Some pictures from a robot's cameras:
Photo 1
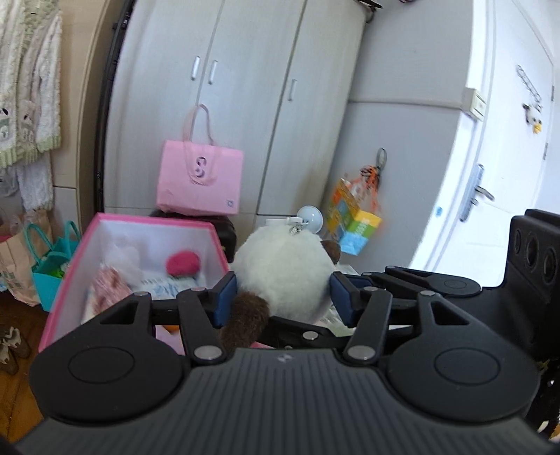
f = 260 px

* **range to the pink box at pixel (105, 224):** 35.6 cm
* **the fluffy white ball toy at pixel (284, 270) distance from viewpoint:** 13.9 cm
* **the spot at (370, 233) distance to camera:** 96.3 cm
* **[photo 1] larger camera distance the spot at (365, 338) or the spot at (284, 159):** The spot at (284, 159)
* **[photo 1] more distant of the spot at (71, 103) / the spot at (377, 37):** The spot at (377, 37)
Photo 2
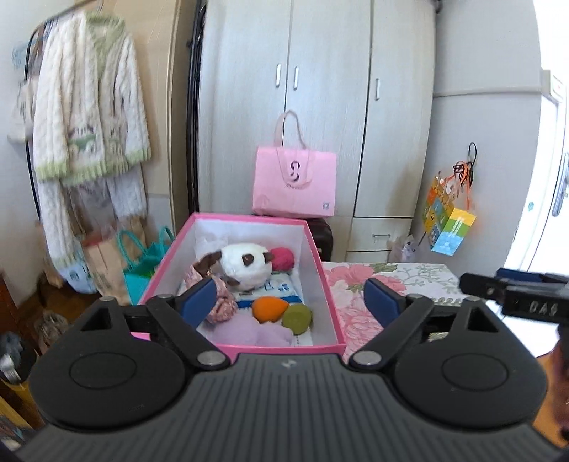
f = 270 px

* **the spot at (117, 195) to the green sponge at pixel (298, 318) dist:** 109.0 cm
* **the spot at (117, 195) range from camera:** 104.8 cm
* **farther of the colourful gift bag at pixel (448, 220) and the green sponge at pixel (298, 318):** The colourful gift bag
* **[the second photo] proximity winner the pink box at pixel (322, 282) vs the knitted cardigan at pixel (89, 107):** The pink box
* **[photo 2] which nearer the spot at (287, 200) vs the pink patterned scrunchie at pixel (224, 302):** The pink patterned scrunchie at pixel (224, 302)
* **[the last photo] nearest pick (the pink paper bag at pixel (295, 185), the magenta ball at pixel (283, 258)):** The magenta ball
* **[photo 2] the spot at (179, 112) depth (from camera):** 112.4 cm
